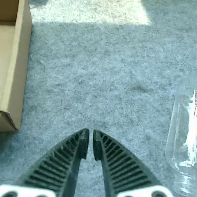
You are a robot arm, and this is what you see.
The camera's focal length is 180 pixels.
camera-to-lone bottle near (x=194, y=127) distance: 191 mm.
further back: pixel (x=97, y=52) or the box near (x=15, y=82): Pixel (x=97, y=52).
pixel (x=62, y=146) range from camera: 103 mm.
